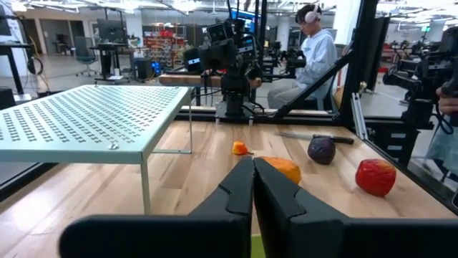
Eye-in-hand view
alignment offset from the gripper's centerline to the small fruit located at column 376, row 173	Right by 9.4 inches, down by 5.8 inches.
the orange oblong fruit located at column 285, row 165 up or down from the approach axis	Down.
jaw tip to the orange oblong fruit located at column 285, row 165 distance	12.3 inches.
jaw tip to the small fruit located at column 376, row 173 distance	14.8 inches.
